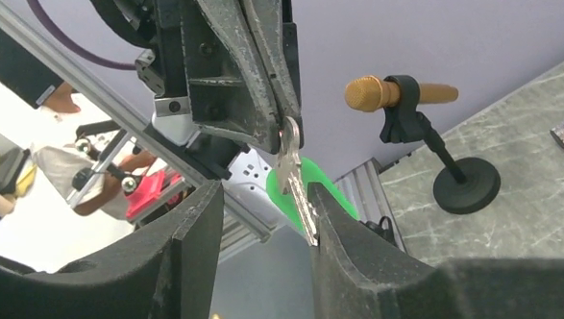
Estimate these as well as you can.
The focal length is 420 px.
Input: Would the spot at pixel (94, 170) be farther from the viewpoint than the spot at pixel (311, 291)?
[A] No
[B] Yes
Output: B
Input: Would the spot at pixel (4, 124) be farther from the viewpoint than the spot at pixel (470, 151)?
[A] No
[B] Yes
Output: B
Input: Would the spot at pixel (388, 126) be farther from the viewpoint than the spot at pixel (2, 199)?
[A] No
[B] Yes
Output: A
